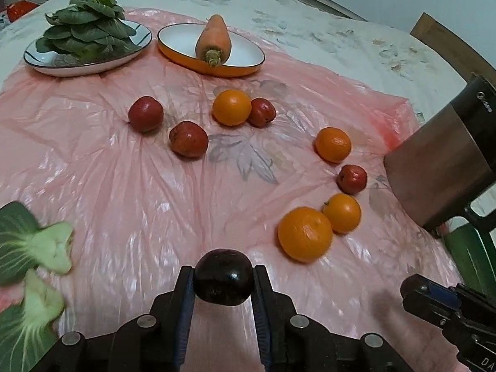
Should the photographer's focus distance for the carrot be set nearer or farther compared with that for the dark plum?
Farther.
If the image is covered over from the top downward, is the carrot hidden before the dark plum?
Yes.
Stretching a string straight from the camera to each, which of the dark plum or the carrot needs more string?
The carrot.
